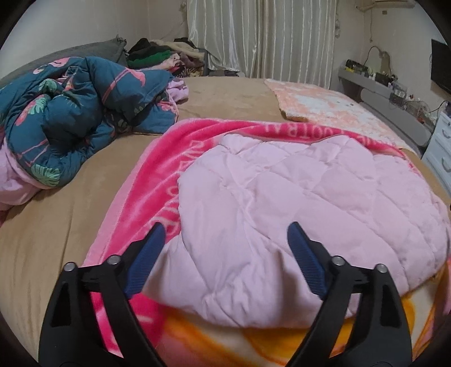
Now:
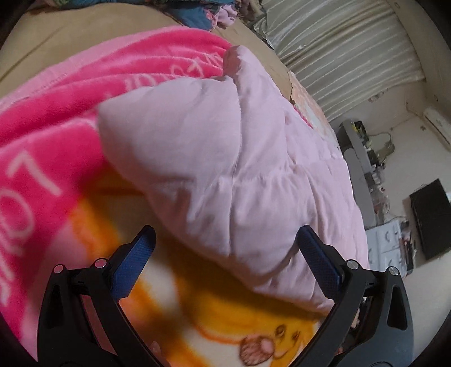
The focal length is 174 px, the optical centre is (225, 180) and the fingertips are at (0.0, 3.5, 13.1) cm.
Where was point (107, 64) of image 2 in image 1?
[126, 222]
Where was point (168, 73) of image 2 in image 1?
[170, 198]
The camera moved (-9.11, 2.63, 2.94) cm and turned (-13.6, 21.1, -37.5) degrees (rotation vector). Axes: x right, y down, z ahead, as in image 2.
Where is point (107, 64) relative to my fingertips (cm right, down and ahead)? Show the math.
Same point in image 1: (126, 222)
Lens distortion: too large to triangulate
Estimated depth ≈ 15.1 cm
Right of the camera ≈ -15.4 cm
Down from the camera ≈ -15.2 cm
From the fingertips = (right, down, depth) − fingertips = (-15.4, -15.2, 15.1) − (0.0, 3.5, 13.1) = (-15.4, -18.7, 2.0) cm
Between the fingers? no
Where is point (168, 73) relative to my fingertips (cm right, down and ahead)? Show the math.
Same point in image 1: (170, 198)
Lens distortion: too large to triangulate
Estimated depth ≈ 20.7 cm
Right of the camera ≈ -8.1 cm
Down from the camera ≈ -15.3 cm
From the fingertips = (right, down, depth) − fingertips = (-8.1, -15.3, 20.7) − (0.0, 3.5, 13.1) = (-8.1, -18.8, 7.6) cm
Between the fingers? no
